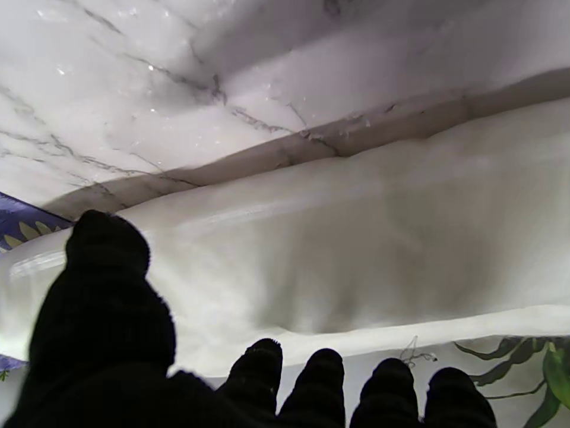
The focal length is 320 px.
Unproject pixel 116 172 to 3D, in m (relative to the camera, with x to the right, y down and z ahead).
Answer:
(-0.085, -0.021, 0.171)

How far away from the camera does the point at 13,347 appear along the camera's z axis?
17.2 centimetres

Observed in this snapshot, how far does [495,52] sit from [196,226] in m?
0.144

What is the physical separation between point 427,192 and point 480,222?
24mm

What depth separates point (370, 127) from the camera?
0.507ft

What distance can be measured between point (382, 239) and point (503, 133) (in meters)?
0.066

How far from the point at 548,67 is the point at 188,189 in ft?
0.590

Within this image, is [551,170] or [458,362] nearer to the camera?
[551,170]

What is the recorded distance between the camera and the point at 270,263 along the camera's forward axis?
145mm

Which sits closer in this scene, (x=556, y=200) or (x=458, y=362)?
(x=556, y=200)

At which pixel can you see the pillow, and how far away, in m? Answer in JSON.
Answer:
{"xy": [407, 249], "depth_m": 0.134}

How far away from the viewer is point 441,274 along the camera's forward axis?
13.3 cm

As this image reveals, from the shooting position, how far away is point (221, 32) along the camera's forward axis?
113mm

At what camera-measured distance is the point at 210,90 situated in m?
0.132

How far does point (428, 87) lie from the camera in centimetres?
13.6

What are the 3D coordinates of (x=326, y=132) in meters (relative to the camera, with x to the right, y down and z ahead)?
(0.020, -0.039, 0.156)

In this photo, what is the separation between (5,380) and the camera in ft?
2.413

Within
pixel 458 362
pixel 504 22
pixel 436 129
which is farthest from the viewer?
pixel 458 362
